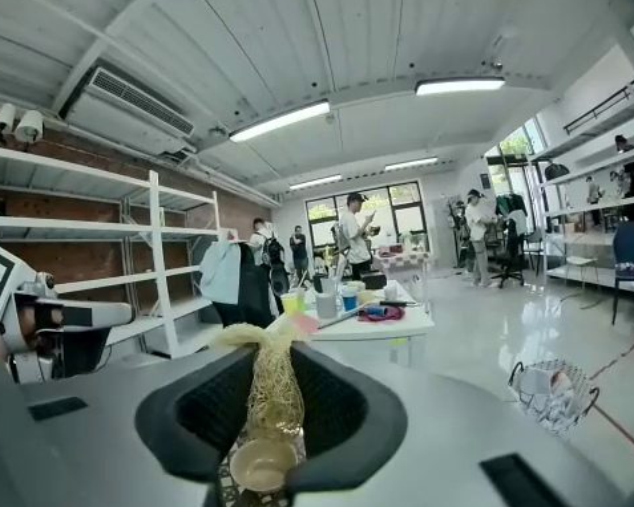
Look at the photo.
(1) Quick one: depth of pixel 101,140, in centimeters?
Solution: 115.2 centimeters
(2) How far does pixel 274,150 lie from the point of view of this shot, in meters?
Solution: 3.277 meters
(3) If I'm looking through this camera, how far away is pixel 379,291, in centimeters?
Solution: 107.4 centimeters
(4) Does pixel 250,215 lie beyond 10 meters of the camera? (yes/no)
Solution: No
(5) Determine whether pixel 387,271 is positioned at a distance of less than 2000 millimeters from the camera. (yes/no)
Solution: No
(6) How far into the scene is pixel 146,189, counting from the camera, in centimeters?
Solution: 142.5 centimeters
